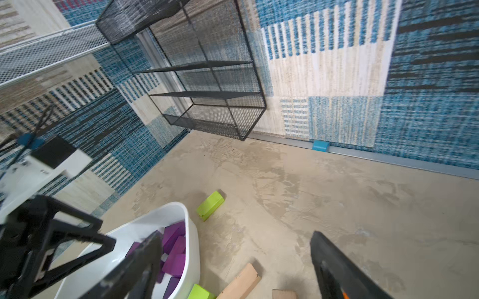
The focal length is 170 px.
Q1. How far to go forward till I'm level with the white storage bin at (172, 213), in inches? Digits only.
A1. 7.6

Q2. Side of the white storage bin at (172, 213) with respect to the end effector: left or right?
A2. left

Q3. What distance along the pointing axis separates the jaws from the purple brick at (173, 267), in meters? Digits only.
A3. 0.106

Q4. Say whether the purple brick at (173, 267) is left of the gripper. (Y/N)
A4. Y.

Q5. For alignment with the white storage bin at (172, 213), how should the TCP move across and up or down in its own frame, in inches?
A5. left by 5.3, down by 7.1

